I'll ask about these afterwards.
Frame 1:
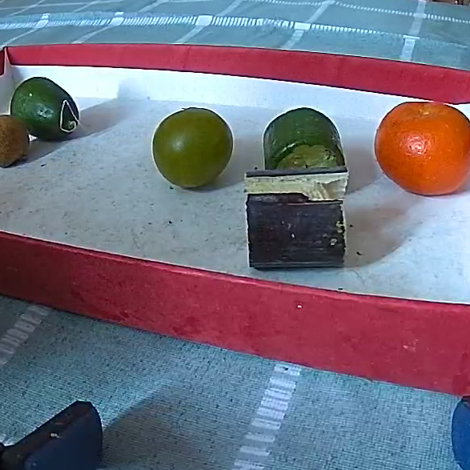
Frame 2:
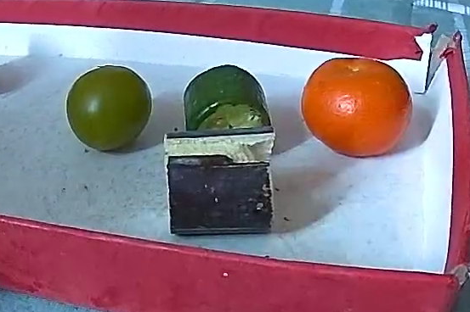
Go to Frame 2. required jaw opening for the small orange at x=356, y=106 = 4.5 cm.
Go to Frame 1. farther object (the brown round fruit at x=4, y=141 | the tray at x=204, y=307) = The brown round fruit.
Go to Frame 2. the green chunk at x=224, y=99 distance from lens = 23.7 cm.
